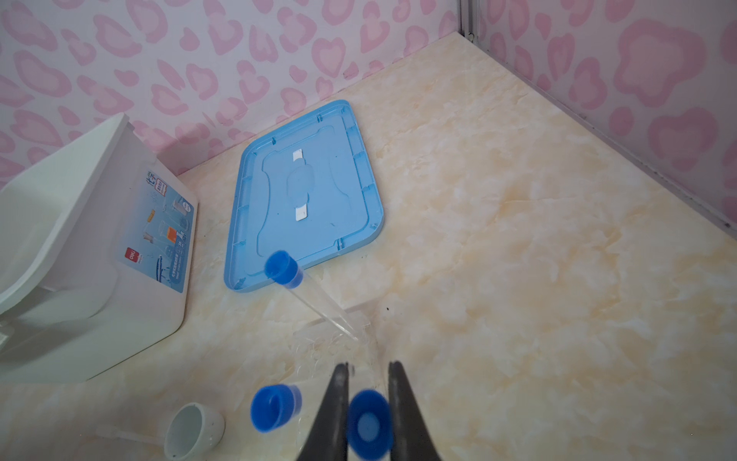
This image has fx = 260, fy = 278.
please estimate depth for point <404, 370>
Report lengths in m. 0.240 meters.
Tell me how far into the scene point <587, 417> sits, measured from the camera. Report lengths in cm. 19.0 centimeters.
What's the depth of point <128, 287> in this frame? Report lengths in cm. 30.4 centimeters.
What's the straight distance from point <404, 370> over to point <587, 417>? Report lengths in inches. 5.4 inches.
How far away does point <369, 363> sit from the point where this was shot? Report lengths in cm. 25.8 centimeters.
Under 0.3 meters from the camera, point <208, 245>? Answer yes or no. No.
